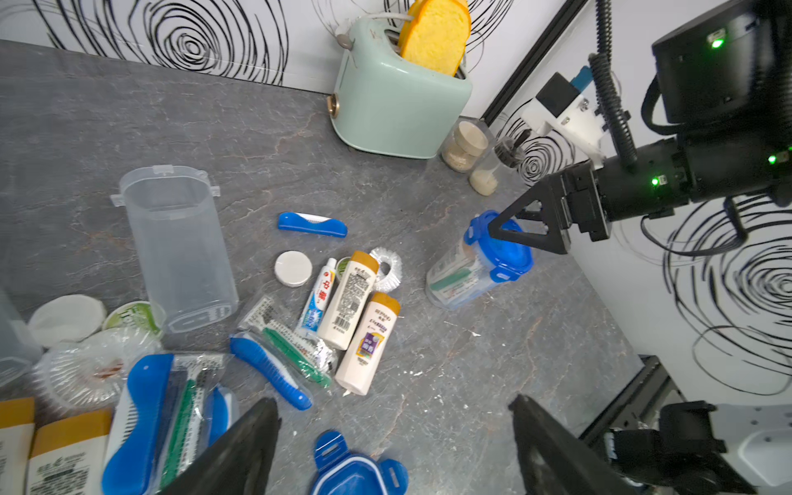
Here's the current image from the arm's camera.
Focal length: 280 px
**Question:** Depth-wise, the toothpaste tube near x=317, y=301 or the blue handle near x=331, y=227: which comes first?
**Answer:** the toothpaste tube

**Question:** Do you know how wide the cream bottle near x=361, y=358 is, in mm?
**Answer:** 39 mm

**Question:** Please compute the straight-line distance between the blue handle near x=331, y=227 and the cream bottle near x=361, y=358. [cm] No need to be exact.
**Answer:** 18 cm

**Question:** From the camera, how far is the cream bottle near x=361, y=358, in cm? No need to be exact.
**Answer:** 32 cm

